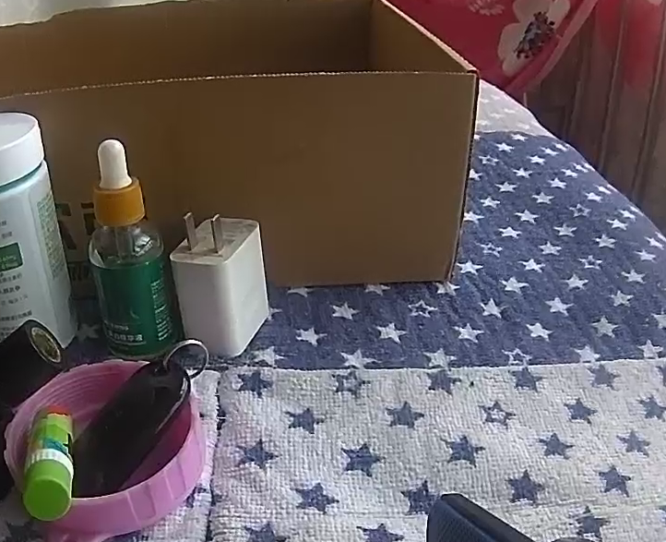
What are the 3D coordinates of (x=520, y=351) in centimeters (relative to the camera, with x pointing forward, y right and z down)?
(31.6, 8.9, 3.6)

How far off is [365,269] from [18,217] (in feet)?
0.562

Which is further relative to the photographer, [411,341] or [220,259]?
[411,341]

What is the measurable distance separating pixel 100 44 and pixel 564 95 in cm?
130.8

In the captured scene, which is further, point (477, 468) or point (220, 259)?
point (220, 259)

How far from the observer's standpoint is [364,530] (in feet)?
0.720

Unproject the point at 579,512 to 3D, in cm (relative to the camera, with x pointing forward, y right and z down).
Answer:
(23.1, 9.3, 8.5)

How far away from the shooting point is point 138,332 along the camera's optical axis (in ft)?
0.954

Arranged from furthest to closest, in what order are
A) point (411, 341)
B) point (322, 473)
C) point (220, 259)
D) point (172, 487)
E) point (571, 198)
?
point (571, 198)
point (411, 341)
point (220, 259)
point (322, 473)
point (172, 487)

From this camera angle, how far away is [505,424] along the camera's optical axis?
269mm

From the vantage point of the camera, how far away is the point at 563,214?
0.435 metres

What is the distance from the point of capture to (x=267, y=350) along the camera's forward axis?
30.6 centimetres

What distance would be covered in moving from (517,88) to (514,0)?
191 mm

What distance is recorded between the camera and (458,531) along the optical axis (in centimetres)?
11.5

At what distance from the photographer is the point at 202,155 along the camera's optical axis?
30.2 cm

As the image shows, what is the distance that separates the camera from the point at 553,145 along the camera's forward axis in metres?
0.535

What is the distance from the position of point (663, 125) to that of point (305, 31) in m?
1.055

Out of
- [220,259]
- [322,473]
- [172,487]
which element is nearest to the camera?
[172,487]

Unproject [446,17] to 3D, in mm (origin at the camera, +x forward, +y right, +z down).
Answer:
(1468, 270, -567)

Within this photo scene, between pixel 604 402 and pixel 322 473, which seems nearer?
pixel 322 473

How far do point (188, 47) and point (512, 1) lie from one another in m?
1.090

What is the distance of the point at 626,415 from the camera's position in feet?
0.911

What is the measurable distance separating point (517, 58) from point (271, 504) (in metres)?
1.359
